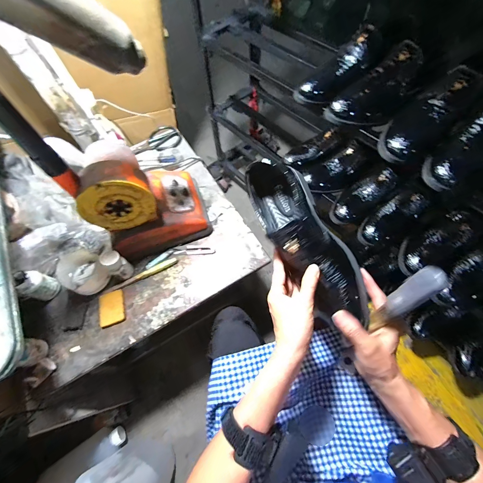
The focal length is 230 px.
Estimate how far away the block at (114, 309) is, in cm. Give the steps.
Edges: (112, 291), (112, 326)
Physical span across the line of sight ≈ 7.7 cm
Span in pixels = 326 - 291 = 35 px
Distance = focal length * physical span / span in pixels = 230 * 7.7 / 35 = 50.6 cm
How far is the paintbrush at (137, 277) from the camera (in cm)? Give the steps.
Edges: (105, 293), (176, 258)
Physical span across the line of sight ≈ 18.5 cm
Span in pixels = sqrt((176 - 105)^2 + (293 - 258)^2) = 79 px
Distance = focal length * physical span / span in pixels = 230 * 18.5 / 79 = 53.9 cm
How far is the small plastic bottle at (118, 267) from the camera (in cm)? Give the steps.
Edges: (102, 252), (129, 278)
Physical span across the line of sight ≈ 8.4 cm
Span in pixels = sqrt((129 - 102)^2 + (278 - 252)^2) = 37 px
Distance = focal length * physical span / span in pixels = 230 * 8.4 / 37 = 52.2 cm
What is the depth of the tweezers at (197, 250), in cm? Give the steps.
Edges: (173, 250), (215, 250)
Physical span across the line of sight ≈ 10.4 cm
Span in pixels = 215 - 173 = 42 px
Distance = focal length * physical span / span in pixels = 230 * 10.4 / 42 = 57.0 cm
